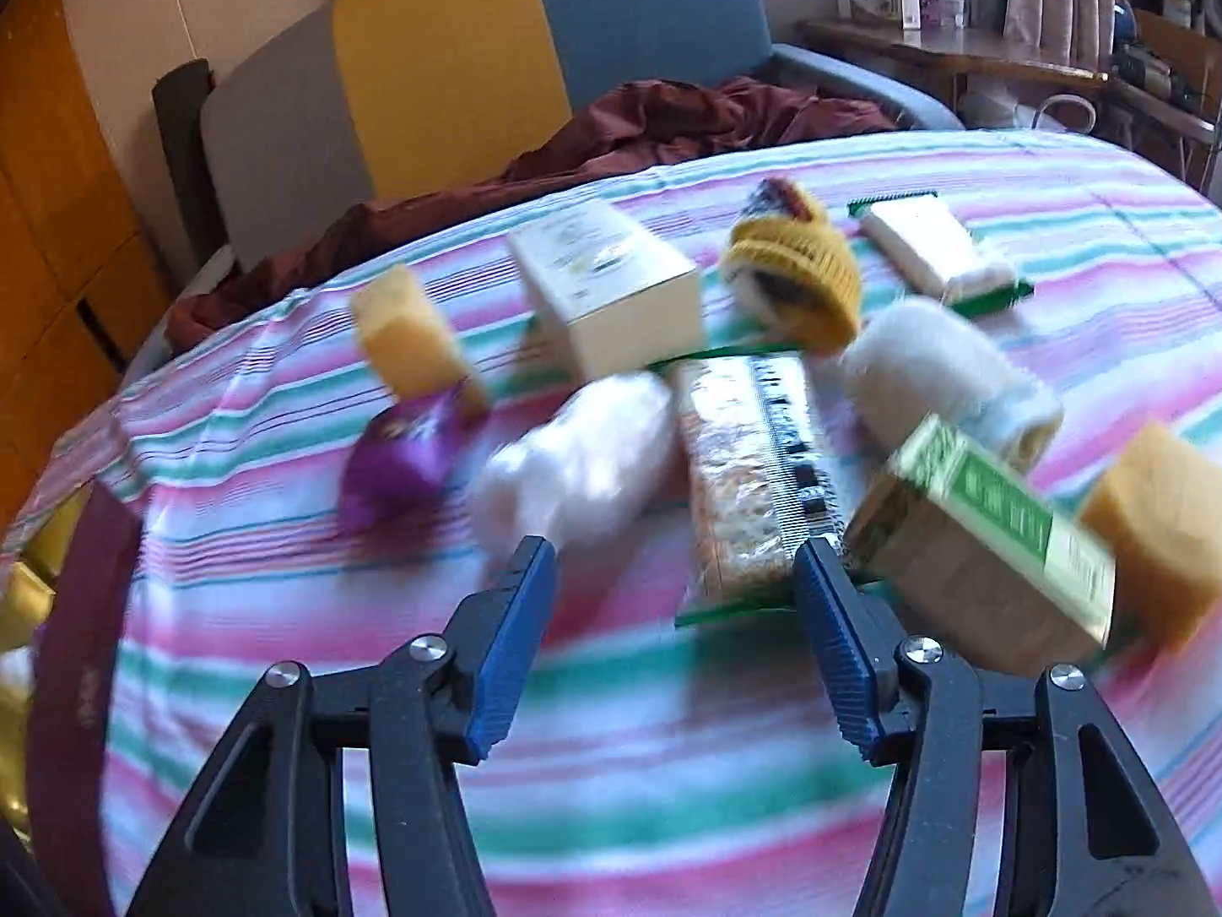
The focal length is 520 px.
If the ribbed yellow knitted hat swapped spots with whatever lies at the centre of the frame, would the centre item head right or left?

right

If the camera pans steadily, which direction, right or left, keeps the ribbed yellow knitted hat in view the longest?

right

